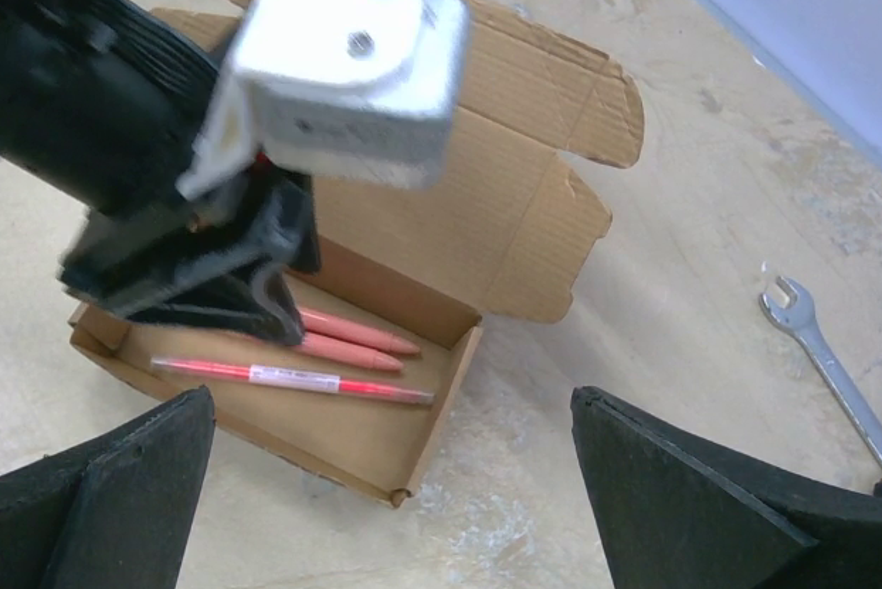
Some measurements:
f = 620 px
Looking at this photo, what's the depth of the wrench?
Approx. 39.5 cm.

Would the tool's pointing direction hit within 4 cm of the box at (454, 251)?
No.

Relative to my fingertips, how far to the side is the wrench?
Right 25.9 cm.

